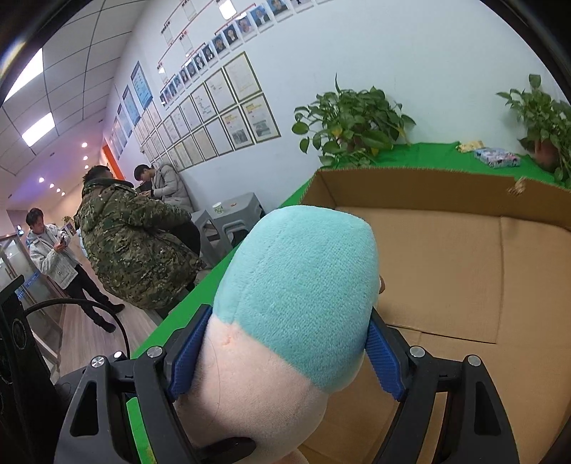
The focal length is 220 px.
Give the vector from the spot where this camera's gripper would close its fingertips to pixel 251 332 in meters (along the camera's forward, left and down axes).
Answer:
(-0.042, 0.015, 0.000)

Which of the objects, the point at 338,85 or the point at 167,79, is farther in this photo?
the point at 167,79

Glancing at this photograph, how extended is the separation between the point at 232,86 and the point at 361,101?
3.254ft

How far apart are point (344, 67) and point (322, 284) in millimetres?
1216

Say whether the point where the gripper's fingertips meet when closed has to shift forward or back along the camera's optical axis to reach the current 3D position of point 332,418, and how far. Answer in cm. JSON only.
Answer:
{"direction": "forward", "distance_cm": 6.8}

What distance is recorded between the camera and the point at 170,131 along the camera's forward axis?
1.995 m

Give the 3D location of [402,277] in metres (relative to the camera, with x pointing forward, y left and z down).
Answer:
(0.293, -0.177, 0.045)

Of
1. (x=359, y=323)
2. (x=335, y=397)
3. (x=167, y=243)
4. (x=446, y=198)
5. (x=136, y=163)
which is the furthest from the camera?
(x=136, y=163)

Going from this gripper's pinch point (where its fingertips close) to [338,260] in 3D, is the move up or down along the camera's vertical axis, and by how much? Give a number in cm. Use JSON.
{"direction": "up", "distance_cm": 3.0}

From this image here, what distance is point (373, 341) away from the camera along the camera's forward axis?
0.091 metres

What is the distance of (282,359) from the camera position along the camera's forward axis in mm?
83

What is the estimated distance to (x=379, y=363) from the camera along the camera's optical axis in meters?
0.081

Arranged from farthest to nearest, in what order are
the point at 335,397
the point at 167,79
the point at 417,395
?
the point at 167,79 → the point at 335,397 → the point at 417,395

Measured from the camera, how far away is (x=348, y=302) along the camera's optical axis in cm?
9.4

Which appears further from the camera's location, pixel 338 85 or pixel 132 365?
pixel 338 85

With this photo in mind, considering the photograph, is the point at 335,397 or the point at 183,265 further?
the point at 183,265

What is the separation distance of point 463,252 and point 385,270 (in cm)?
13.5

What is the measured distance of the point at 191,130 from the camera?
1.815 meters

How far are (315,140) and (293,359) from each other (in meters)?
1.044

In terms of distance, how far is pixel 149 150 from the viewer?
2542 mm

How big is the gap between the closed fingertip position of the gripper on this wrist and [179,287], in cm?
133.2

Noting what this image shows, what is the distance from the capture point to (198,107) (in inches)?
61.63

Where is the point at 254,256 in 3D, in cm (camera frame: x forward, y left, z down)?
(10.2, 1.4, 0.4)

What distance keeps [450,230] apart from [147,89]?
2.959 meters

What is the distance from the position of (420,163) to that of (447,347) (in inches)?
30.26

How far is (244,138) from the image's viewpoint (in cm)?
156.2

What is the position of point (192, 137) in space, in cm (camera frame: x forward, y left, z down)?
(188.5, 92.6, -110.2)
